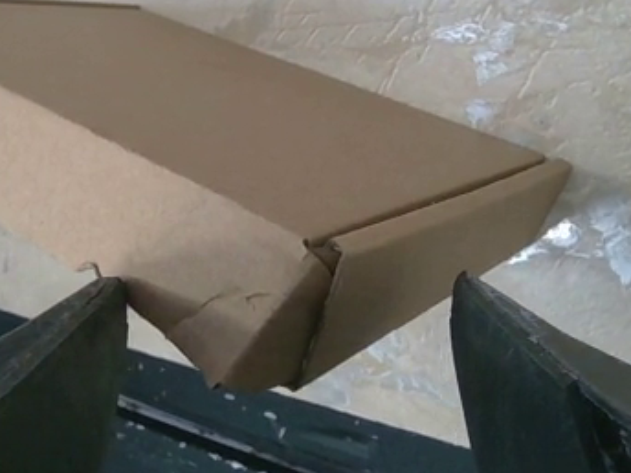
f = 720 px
[request] Say which is nearer to the lens: pixel [132, 246] or pixel [446, 338].
[reply] It looks like pixel [132, 246] is nearer.
[request] How much farther from the viewer is pixel [490, 101] than pixel [149, 294]? (in m)
[reply] Pixel [490, 101] sits 0.096 metres further back.
[request] Depth reading at pixel [193, 409]? (in m)
[reply] It's roughly 0.362 metres from the lens.
[request] Depth to pixel [378, 215], please. (in m)
[reply] Its depth is about 0.144 metres.
[request] Depth reading at pixel [94, 398]? (in m)
[reply] Depth: 0.125 metres.
[request] I want to know how far pixel [94, 398] is from pixel [446, 338]. (in m)
[reply] That's roughly 0.165 metres.
[request] How much is the distance from pixel [149, 294] to pixel [378, 215]? (in m)
[reply] Somewhere around 0.047 metres.
